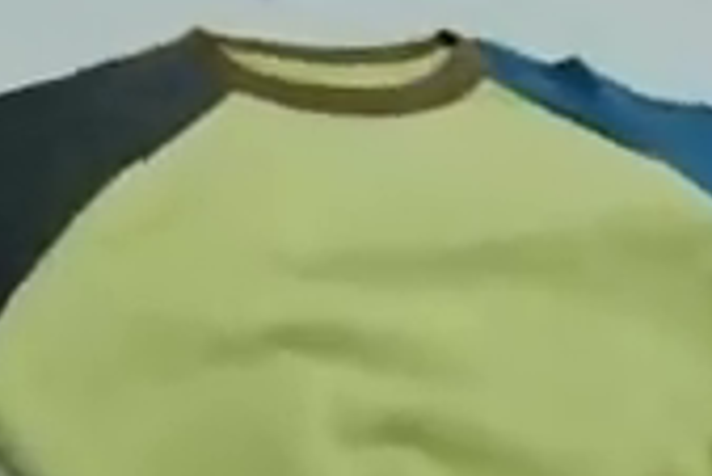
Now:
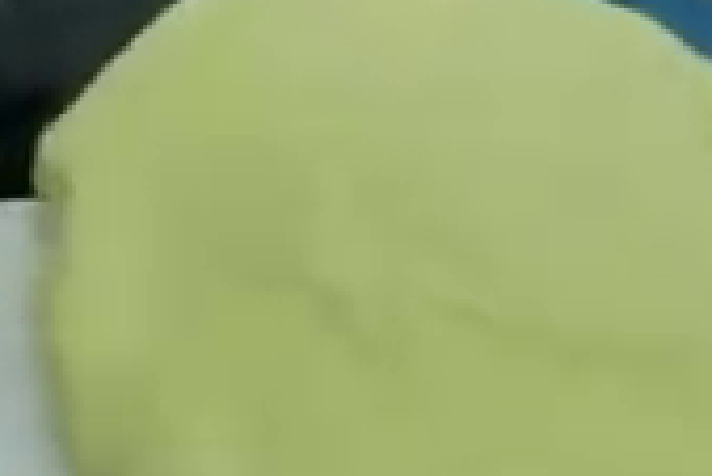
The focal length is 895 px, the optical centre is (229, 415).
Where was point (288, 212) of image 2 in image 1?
out of view
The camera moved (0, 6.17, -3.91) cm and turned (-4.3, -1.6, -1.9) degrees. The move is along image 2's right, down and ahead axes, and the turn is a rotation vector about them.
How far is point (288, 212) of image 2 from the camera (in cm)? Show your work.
Same point in image 1: out of view, so can't triangulate
Estimated depth ≈ 26.4 cm
